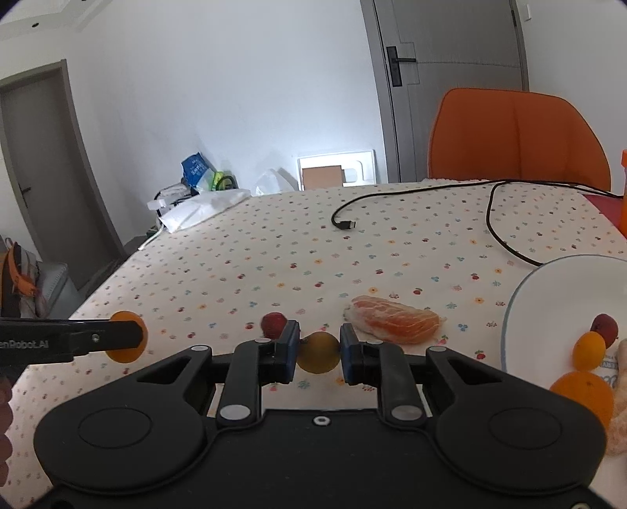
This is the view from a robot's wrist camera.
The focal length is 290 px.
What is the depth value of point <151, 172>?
about 79.4 in
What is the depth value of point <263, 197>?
about 20.5 in
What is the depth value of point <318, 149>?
about 65.7 in
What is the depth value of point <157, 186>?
about 82.0 in
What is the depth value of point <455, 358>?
about 3.1 in
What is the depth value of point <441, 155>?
about 21.5 in
